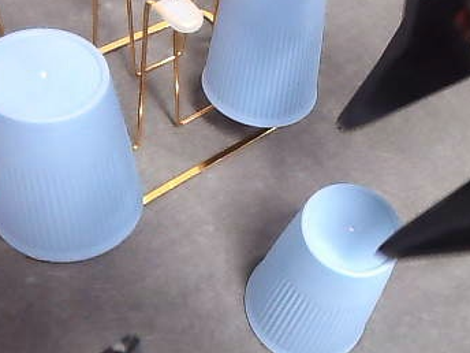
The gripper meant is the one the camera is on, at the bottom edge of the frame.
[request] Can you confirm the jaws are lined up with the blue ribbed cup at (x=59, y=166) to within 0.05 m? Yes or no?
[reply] No.
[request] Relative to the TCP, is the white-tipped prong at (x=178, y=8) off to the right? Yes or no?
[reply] No.
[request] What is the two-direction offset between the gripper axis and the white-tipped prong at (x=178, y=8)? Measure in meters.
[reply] You'd move 0.075 m to the left and 0.052 m up.
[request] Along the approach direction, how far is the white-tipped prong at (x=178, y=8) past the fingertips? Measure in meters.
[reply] Around 0.234 m to go.
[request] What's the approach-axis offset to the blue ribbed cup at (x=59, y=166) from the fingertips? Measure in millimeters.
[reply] 170 mm.
